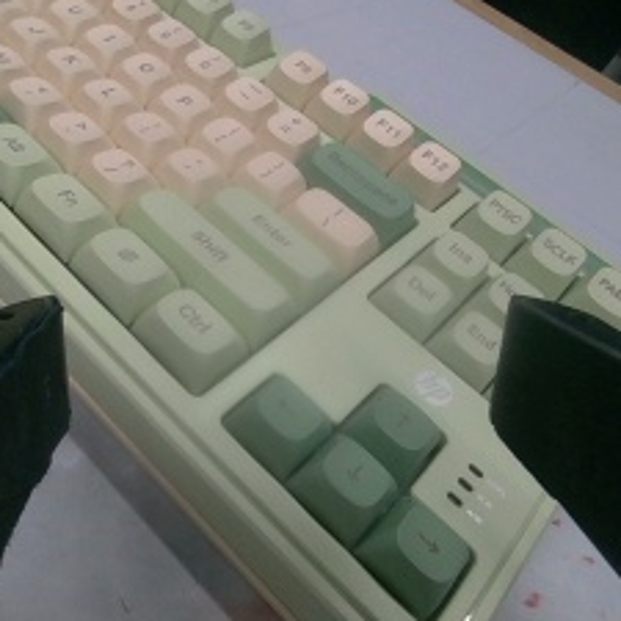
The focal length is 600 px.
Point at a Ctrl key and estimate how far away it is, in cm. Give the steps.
Position in the image: (183, 332)
Edge pixels: (157, 304), (225, 373)
Apparent size = √((225 − 157)² + (373 − 304)²) = 97 px
Physical size ≈ 2.2 cm
Depth = focal length × physical size / apparent size = 600 × 2.2 / 97 = 13.6 cm
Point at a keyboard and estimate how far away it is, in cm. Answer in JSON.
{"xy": [155, 172], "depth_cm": 17.0}
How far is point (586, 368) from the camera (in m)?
0.078
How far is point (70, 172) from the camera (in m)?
0.164
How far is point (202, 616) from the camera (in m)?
0.127
